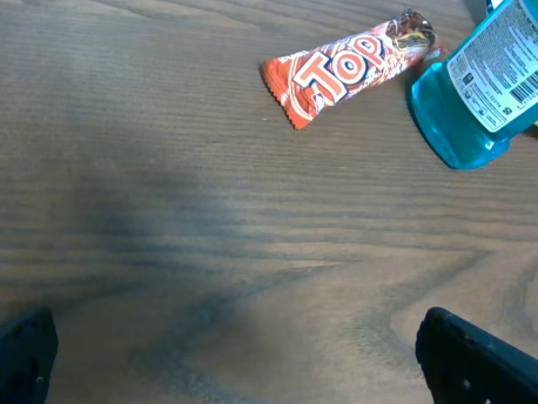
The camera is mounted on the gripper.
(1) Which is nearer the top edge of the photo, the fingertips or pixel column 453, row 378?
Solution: The fingertips
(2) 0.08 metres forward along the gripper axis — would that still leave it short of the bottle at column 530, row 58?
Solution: Yes
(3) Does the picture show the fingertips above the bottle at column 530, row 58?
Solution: No
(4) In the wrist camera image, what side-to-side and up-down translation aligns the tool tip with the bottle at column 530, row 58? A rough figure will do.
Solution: Right by 0.16 metres, then up by 0.05 metres
